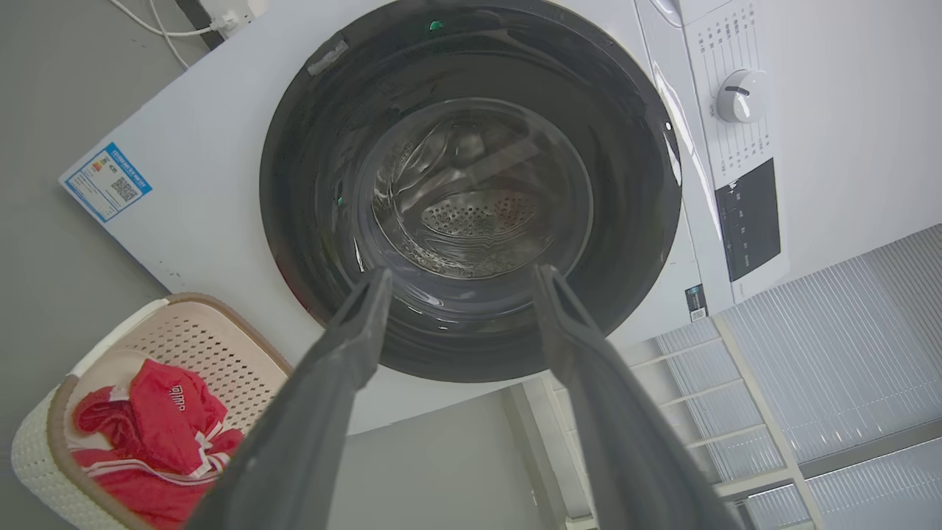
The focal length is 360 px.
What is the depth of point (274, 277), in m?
0.511
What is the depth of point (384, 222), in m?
0.520
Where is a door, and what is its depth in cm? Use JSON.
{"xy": [471, 185], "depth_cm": 49.2}
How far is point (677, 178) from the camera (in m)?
0.397
